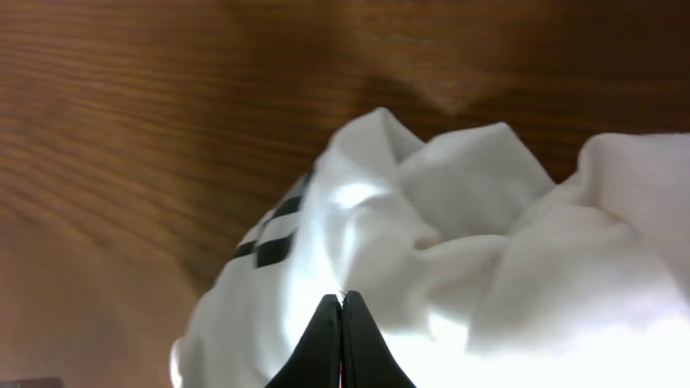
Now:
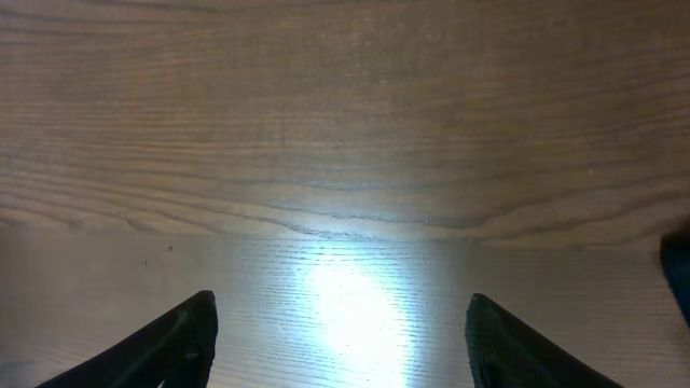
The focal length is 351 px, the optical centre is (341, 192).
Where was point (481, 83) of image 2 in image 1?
out of view
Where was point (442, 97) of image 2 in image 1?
out of view
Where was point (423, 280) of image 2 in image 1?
out of view
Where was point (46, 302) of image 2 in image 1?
[56, 339]
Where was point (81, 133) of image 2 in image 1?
[130, 100]
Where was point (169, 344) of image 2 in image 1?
on the gripper
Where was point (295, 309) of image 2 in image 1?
out of view
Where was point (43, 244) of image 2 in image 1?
[60, 259]
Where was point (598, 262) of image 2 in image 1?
out of view
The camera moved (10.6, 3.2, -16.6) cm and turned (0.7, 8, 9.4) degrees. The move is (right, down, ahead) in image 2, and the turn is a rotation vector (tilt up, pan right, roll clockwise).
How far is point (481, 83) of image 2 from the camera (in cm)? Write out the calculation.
In image 1: out of view, so can't triangulate
Depth by eye ≈ 26.4 cm
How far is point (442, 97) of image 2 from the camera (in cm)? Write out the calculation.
In image 1: out of view, so can't triangulate
Depth by eye ≈ 27.2 cm
